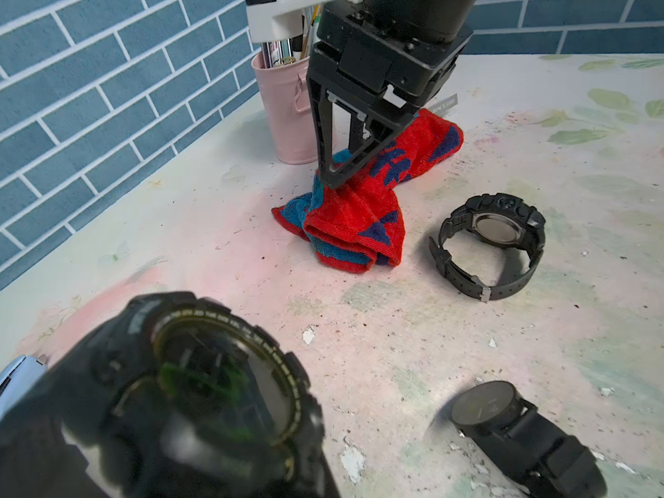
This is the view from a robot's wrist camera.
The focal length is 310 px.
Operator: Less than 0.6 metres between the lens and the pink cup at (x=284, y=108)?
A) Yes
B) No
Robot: A
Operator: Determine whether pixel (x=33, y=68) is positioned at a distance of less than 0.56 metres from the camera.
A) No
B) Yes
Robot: B
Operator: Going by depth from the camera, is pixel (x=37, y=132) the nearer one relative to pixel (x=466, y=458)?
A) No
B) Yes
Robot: A
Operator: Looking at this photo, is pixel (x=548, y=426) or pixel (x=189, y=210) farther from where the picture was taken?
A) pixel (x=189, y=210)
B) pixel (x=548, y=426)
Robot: A
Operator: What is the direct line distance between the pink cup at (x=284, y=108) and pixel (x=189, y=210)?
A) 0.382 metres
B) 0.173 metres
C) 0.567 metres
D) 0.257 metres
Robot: B
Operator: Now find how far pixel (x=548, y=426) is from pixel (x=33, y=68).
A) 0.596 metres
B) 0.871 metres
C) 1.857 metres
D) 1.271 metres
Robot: A
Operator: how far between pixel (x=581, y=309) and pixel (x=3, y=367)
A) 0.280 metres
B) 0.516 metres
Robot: B
